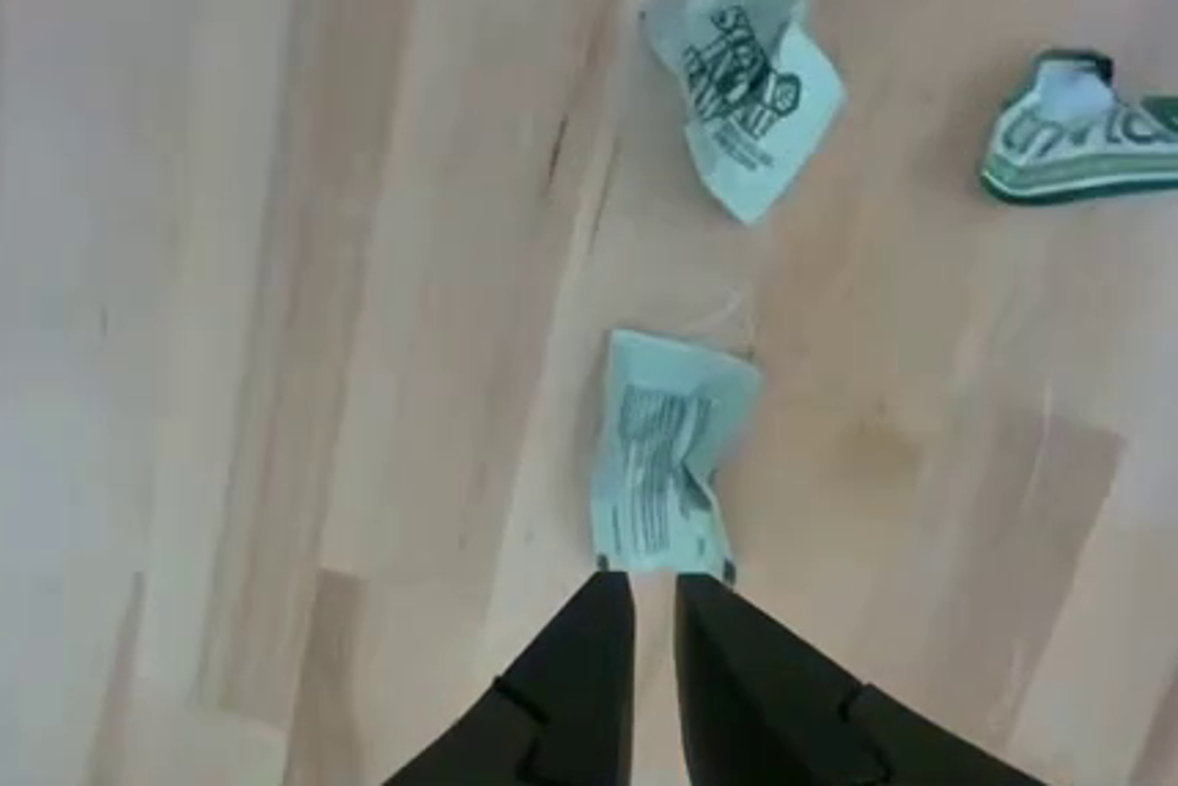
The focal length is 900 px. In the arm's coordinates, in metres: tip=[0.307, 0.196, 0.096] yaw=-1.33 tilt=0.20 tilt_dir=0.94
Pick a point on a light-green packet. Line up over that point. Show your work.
Light-green packet: at (679, 388)
Spot straight below the gripper: (687, 463)
Gap right in the picture ~ -0.002 m
Gap up in the picture ~ 0.017 m
Picture right, in the arm's axes = (cos(yaw), sin(yaw)) = (cos(-1.33), sin(-1.33)) = (0.238, -0.971)
Picture up, in the arm's axes = (-sin(yaw), cos(yaw)) = (0.971, 0.238)
Move = gap right * picture right + gap up * picture up = -0.002 * (0.238, -0.971) + 0.017 * (0.971, 0.238) = (0.016, 0.006) m
New position = tip + move = (0.307, 0.196) + (0.016, 0.006) = (0.323, 0.202) m
Length of the move = sqrt(0.016**2 + 0.006**2) = 0.017 m
Lined up before moving (within 0.02 m)? 0.017 < 0.02, so yes
